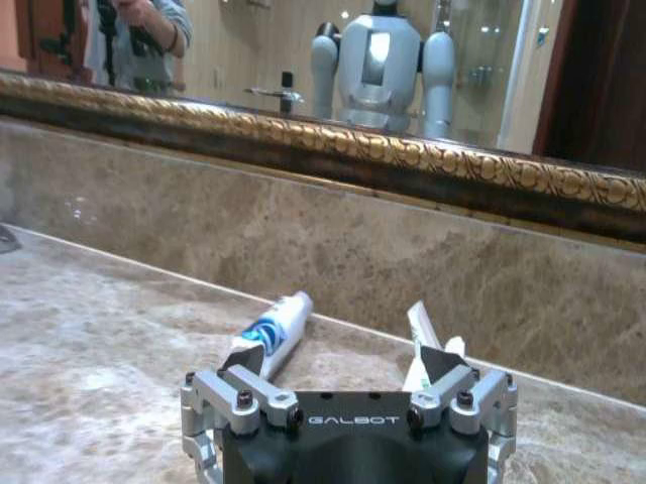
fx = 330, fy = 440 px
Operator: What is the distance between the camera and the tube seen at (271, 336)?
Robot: It's 11 inches away.
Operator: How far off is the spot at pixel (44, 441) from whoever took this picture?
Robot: The depth is 9 inches.
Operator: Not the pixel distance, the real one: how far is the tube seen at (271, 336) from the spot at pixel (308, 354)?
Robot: Just about 3 inches.
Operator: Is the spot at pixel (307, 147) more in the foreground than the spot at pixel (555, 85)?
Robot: Yes
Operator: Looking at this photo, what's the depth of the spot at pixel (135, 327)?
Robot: It's 13 inches away.
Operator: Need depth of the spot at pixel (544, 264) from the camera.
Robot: Roughly 14 inches.
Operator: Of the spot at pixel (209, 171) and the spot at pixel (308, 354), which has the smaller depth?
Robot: The spot at pixel (308, 354) is nearer.
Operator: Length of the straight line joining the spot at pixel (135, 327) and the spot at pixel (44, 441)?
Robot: The distance is about 5 inches.
